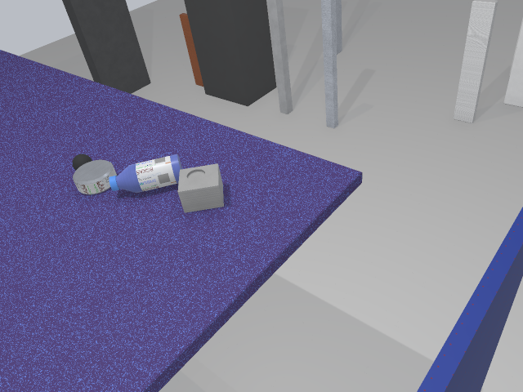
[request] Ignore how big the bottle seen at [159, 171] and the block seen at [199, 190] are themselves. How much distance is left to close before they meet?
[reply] around 1.0 cm
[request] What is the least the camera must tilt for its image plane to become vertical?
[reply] around 39°
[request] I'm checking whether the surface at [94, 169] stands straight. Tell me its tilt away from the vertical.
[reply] around 90°
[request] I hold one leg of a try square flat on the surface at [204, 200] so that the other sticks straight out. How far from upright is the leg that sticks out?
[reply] around 90°
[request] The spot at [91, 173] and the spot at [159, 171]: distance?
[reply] around 16.3 cm
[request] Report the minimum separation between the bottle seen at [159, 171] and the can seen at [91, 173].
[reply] around 1.9 cm
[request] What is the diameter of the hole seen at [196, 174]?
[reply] around 3.6 cm
